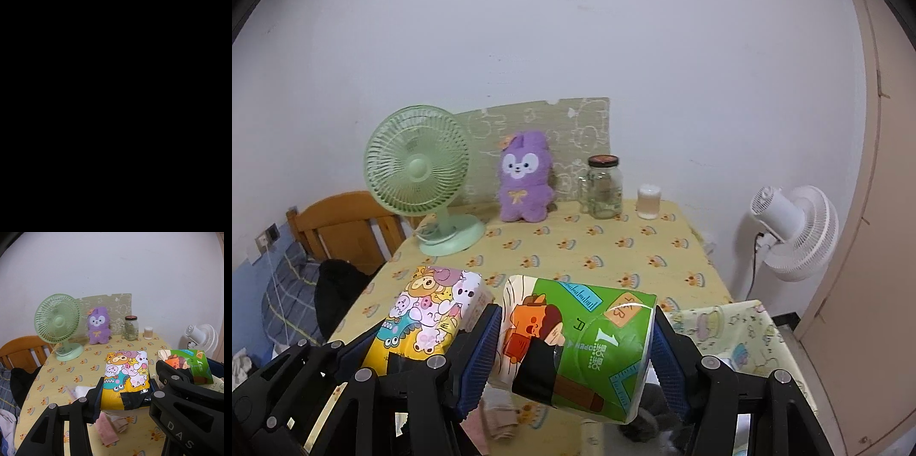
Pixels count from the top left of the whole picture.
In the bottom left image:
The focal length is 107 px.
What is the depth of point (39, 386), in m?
0.316
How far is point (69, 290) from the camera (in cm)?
50.4
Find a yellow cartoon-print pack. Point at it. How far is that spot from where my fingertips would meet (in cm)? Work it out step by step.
Where the fingertips would meet: at (126, 380), depth ≈ 13.1 cm
Yellow cartoon-print pack: at (126, 378), depth ≈ 10.4 cm
Ahead = object depth - fingertip depth = 10.4 - 13.1 = -2.7 cm
Right of the fingertips ≈ 0.0 cm
Down from the fingertips ≈ -0.8 cm
Total distance = √(ahead² + right² + down²) = √((-2.7)² + 0.0² + (-0.8)²) = 2.8 cm
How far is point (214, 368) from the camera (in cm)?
10.3
